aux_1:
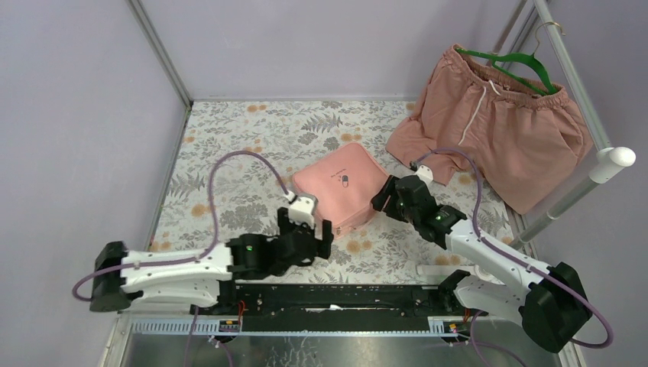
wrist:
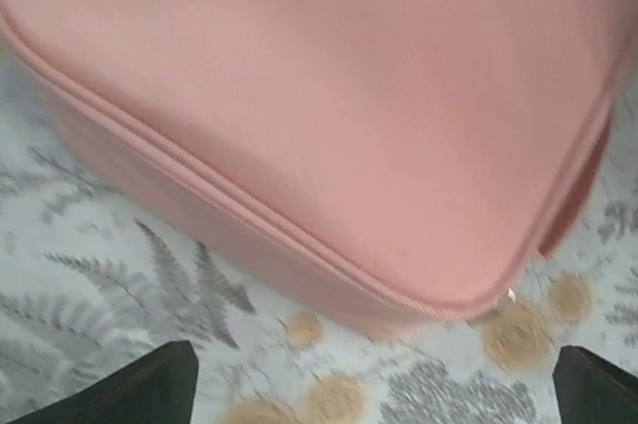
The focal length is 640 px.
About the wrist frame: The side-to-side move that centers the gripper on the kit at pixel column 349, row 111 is 1.2 cm left.
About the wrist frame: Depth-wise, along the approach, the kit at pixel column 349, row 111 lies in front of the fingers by 11.8 cm.
